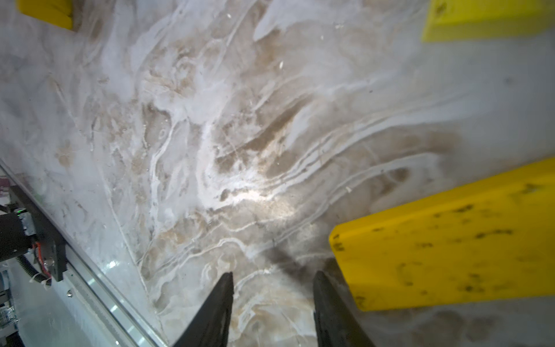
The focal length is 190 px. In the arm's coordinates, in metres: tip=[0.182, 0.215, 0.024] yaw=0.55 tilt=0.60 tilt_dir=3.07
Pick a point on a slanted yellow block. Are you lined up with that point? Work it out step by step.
Slanted yellow block: at (51, 12)
Going straight down, the gripper lands at: (286, 268)
Offset right in the picture ≈ -0.207 m
Offset up in the picture ≈ 0.165 m
Picture right, in the arm's axes = (cos(yaw), sin(yaw)) = (cos(0.55), sin(0.55)) = (0.853, 0.523)
Picture up, in the arm's axes = (-sin(yaw), cos(yaw)) = (-0.523, 0.853)
Move = offset right × picture right + offset up × picture up = -0.207 × (0.853, 0.523) + 0.165 × (-0.523, 0.853) = (-0.263, 0.032) m
Target = tip + move = (0.182, 0.215) + (-0.263, 0.032) = (-0.081, 0.247) m
Length of the move = √((-0.263)² + 0.032²) = 0.265 m
Lined up (within 0.02 m)? 0.265 ≥ 0.02, so no
